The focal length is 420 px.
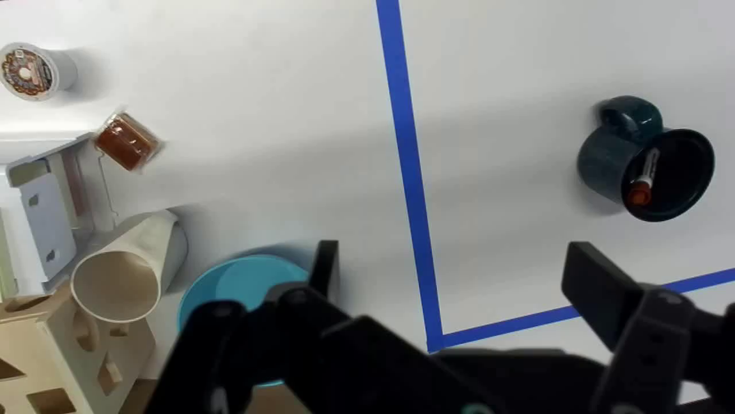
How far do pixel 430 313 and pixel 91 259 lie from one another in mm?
406

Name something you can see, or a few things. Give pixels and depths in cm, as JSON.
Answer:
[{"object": "cup", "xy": [603, 163], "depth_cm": 48.0}, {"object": "marker", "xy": [646, 179], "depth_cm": 44.9}]

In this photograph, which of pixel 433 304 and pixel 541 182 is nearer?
pixel 541 182

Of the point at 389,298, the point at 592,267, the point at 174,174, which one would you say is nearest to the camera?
the point at 592,267

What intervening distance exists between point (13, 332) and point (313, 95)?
0.353 meters

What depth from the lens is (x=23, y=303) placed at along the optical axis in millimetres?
400

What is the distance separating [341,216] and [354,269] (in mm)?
77

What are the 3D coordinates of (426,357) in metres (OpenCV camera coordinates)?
(0.012, 0.031, 0.087)

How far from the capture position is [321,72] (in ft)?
1.464

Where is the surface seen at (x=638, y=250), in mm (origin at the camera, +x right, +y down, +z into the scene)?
(371, 58, 582)

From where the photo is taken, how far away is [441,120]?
0.480 m

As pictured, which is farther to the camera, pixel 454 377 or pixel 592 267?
pixel 592 267

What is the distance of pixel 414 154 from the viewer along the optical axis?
19.39 inches

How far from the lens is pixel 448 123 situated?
483 mm

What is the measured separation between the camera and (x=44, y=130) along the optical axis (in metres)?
0.437

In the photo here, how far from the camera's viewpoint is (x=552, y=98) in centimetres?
48.6

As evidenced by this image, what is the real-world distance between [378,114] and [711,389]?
1.299 ft

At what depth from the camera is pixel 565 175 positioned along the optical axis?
526 millimetres
